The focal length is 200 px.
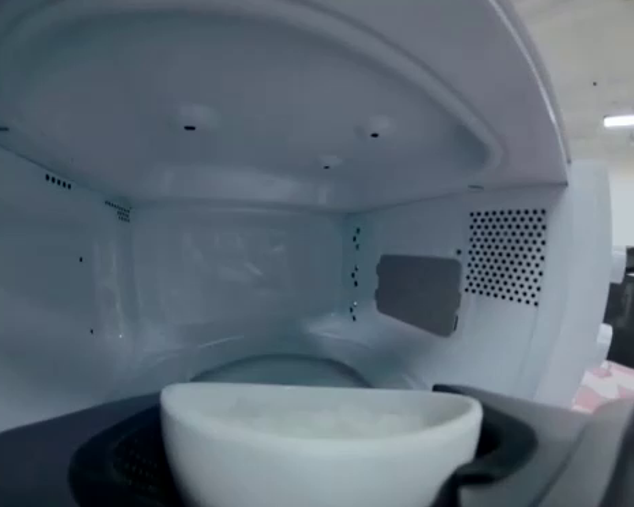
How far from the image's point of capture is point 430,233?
18.6 centimetres

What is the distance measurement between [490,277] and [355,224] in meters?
0.201

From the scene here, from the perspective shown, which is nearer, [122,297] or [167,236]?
[122,297]

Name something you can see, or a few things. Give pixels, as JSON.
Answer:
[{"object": "white bowl", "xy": [323, 444]}]

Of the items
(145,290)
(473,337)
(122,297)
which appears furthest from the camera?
(145,290)

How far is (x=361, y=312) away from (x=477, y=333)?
0.159 meters

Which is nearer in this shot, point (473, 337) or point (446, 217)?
point (473, 337)

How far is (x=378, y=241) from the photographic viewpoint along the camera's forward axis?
0.257 metres

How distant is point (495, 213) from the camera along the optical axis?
0.426 feet

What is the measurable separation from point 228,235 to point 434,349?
267mm

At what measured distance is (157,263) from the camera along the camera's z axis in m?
0.206

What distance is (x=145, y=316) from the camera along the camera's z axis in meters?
0.189

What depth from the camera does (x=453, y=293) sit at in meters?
0.156

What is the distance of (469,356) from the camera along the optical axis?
0.430 ft

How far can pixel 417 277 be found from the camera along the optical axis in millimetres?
195

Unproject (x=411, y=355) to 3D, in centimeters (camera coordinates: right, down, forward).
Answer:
(10.1, 10.4, 18.9)

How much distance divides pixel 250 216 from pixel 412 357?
259mm

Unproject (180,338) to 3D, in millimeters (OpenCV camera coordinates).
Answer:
(-166, 98, 207)
